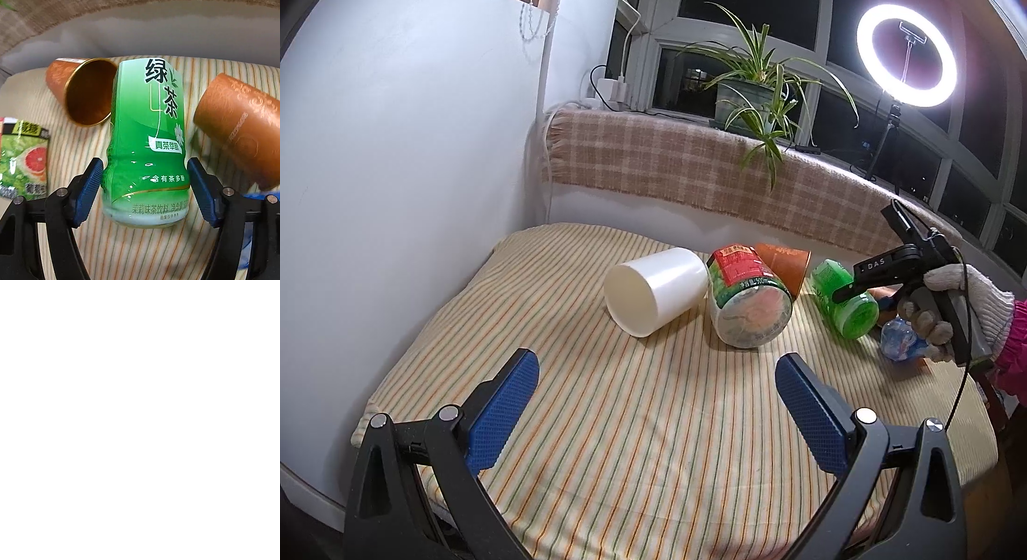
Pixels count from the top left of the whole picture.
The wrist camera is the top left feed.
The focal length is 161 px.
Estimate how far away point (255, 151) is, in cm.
8.5
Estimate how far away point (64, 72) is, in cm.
13.6
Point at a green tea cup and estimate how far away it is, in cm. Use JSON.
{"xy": [145, 138], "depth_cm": 9.5}
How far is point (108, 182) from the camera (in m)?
0.089
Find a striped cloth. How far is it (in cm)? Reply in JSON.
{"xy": [137, 252], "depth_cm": 12.7}
